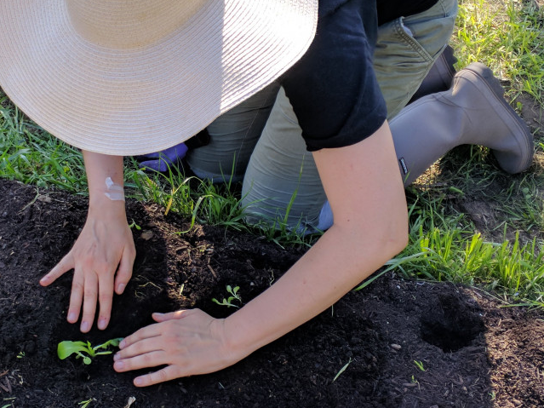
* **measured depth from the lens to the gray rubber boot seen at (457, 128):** 1.42 metres
